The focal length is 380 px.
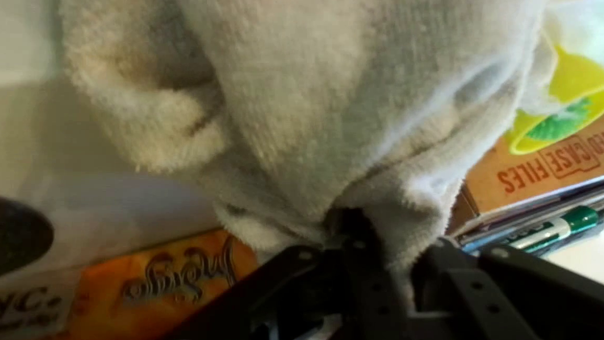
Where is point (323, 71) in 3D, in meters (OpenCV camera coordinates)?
(0.005, -0.025, 0.098)

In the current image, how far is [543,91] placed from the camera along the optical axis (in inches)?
6.75

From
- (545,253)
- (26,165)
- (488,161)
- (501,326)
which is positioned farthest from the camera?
(545,253)

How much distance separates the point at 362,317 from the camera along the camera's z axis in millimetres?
86

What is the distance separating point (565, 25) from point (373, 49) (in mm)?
150

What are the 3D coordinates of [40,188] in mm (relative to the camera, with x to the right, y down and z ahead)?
(-109, 8, 162)

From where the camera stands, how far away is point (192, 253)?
0.812ft

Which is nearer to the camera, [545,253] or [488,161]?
[488,161]

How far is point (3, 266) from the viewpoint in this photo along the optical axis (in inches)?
7.82

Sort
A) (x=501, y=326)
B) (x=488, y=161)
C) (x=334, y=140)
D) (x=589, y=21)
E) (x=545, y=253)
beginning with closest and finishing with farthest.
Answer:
(x=501, y=326) → (x=334, y=140) → (x=589, y=21) → (x=488, y=161) → (x=545, y=253)

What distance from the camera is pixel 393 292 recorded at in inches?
3.74

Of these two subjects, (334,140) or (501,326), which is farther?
(334,140)

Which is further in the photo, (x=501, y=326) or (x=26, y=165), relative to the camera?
(x=26, y=165)

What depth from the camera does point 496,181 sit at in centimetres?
25.4

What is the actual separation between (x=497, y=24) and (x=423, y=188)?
0.146 ft

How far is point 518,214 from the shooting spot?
291 mm

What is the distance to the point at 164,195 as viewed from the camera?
0.654 ft

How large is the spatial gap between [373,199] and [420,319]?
0.035 metres

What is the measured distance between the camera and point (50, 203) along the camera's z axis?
0.569ft

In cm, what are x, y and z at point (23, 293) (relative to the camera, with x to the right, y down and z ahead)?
(-15.7, 6.9, 21.8)

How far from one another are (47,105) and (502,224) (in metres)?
0.292

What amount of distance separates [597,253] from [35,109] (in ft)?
2.551

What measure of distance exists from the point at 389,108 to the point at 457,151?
0.026 m
